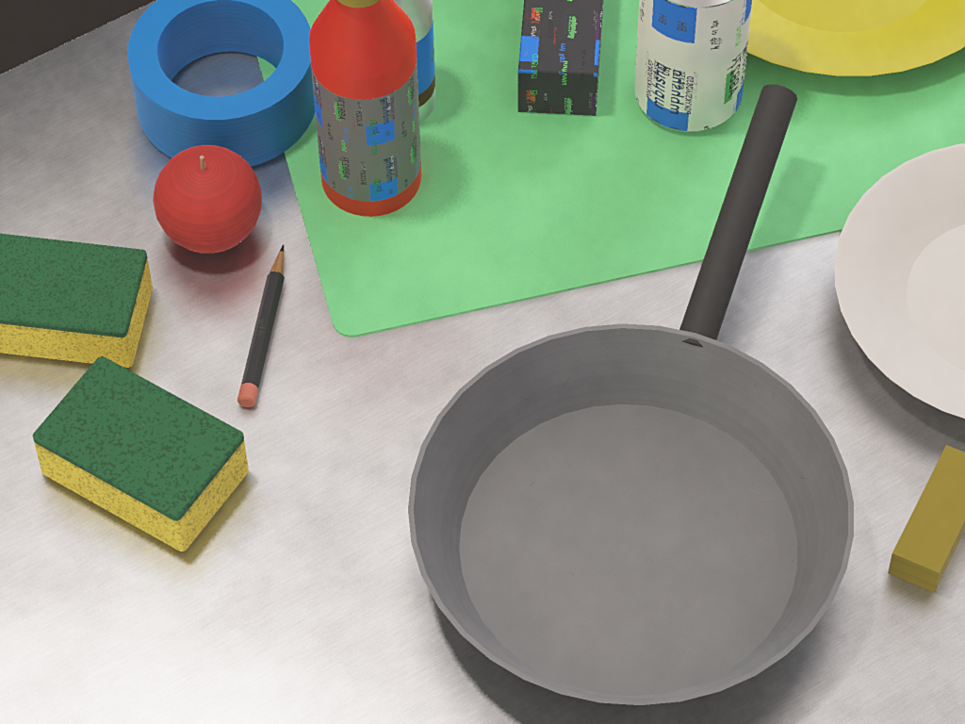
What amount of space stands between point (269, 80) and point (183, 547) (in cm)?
30.1

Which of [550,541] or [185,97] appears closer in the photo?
[550,541]

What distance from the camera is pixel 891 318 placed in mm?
1670

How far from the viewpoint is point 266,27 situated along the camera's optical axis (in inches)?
69.53

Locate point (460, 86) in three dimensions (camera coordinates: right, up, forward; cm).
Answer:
(-1.4, 16.9, 178.2)

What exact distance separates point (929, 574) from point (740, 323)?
0.20 m

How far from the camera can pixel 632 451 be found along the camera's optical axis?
5.342ft

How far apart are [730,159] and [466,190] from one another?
16.1 cm

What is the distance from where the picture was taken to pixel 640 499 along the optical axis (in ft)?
5.28

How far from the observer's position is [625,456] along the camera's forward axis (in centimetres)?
162.6

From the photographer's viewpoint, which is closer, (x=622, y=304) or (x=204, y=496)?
(x=204, y=496)

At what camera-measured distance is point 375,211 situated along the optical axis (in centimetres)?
172.2

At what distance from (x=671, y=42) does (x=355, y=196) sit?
20.6 centimetres

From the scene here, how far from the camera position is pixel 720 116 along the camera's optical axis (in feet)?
5.74

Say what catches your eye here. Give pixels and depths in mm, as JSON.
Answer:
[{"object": "sponge", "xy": [141, 452], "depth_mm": 1589}, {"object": "pan", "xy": [638, 493], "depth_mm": 1612}]

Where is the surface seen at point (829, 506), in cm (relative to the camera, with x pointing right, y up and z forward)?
(18.9, -7.9, 157.4)

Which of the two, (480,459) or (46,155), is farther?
(46,155)

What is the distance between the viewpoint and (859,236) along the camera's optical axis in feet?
5.54
